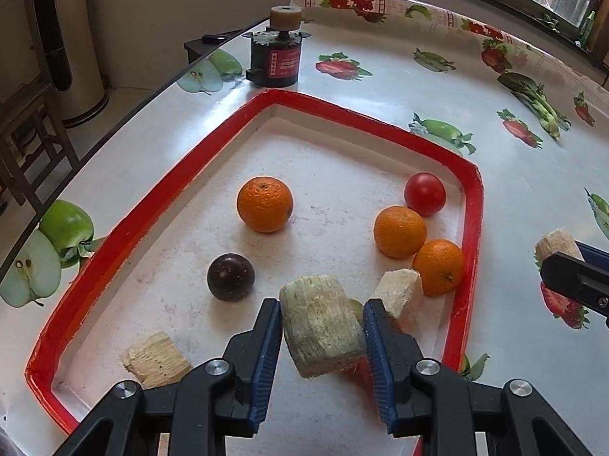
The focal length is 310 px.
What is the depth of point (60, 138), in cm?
102.6
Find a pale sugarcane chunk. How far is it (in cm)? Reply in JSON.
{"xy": [321, 328], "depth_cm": 10.6}
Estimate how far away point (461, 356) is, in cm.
14.4
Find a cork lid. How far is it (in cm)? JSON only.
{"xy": [284, 18], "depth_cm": 27.0}
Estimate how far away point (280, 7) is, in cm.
27.2
